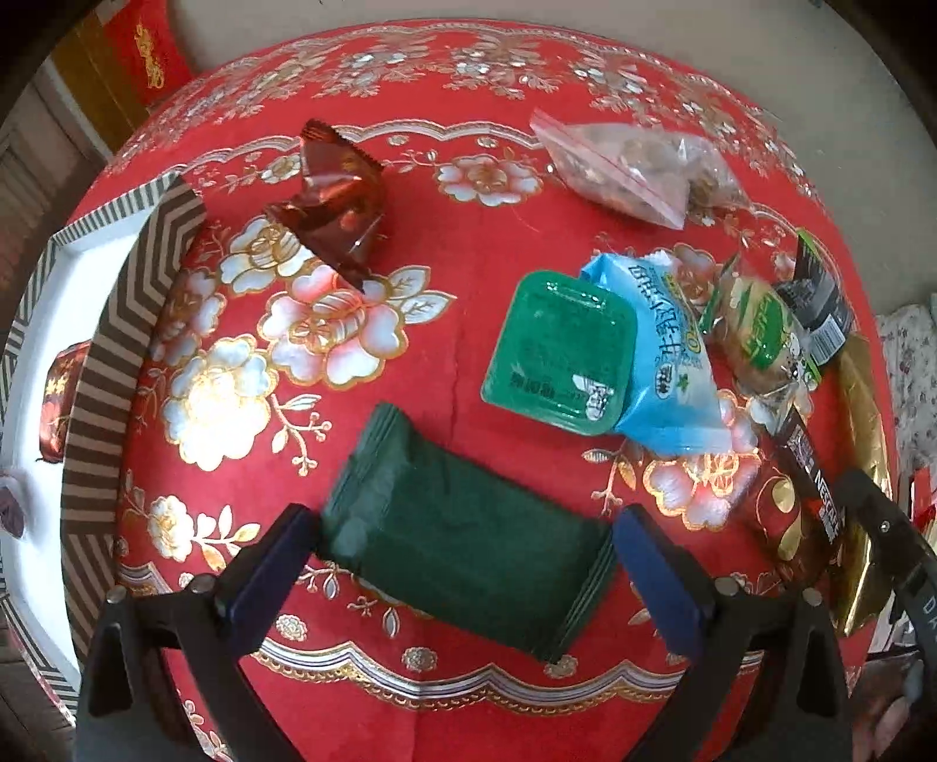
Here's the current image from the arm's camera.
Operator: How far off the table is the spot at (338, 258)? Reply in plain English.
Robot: Its height is 0.6 in.
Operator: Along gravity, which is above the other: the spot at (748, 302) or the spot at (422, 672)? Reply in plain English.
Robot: The spot at (748, 302) is higher.
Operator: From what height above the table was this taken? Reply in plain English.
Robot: It's 4.7 in up.
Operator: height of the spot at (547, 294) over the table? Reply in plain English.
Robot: It's 0.7 in up.
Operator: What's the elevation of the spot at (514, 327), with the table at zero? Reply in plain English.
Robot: Its height is 0.7 in.
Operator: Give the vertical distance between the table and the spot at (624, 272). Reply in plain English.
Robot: Its height is 0.8 in.
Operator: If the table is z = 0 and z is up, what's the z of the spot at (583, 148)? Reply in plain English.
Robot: It's 1.0 in up.
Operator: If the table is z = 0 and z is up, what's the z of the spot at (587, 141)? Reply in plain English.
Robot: Its height is 1.1 in.
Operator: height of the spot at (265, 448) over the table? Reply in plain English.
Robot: Its height is 0.0 in.
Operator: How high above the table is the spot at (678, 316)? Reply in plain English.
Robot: It's 1.0 in up.
